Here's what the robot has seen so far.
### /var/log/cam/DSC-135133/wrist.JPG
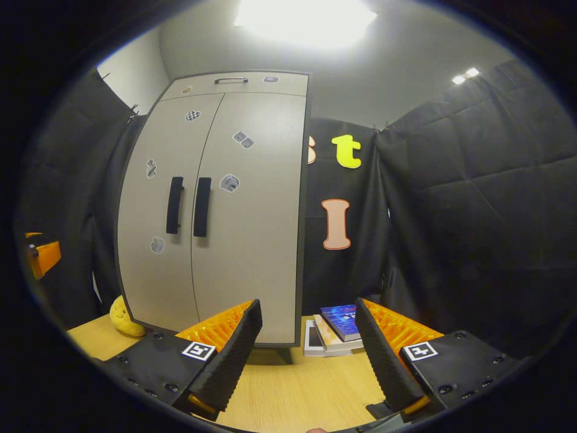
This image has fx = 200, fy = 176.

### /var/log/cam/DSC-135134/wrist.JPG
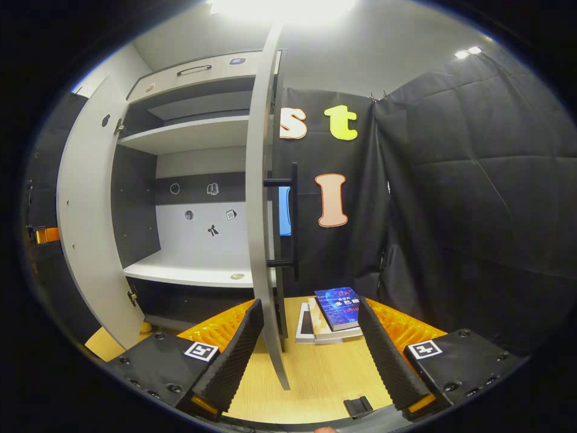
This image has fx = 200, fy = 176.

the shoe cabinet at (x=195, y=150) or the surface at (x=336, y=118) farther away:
surface at (x=336, y=118)
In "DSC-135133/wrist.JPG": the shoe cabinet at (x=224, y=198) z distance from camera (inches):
17.3
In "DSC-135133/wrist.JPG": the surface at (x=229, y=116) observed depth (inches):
18.2
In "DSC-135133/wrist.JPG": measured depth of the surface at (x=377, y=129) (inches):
46.2
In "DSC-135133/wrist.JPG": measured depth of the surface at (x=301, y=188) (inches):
18.2
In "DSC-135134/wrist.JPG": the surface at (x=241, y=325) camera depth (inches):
4.1
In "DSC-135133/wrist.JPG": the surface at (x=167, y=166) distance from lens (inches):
16.9
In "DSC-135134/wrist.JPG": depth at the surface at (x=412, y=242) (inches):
28.8
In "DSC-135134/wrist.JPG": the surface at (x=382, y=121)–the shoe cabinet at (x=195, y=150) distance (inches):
37.9
